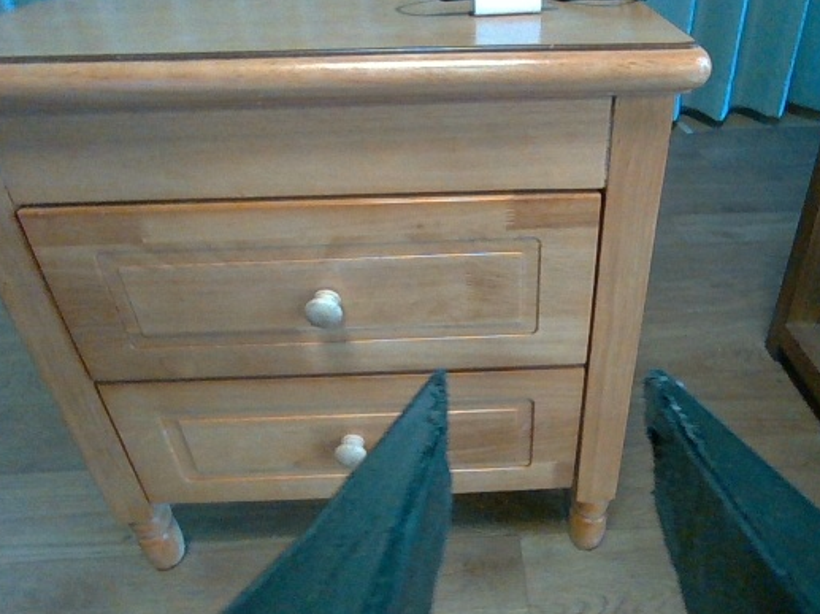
**Question:** lateral offset of the drawer at (421, 283) from the gripper fingers? [inches] Roughly is fine.
**Answer:** left: 2

**Question:** 4.8 inches forward along the gripper axis — would that still leave it short of the drawer at (421, 283)?
**Answer:** Yes

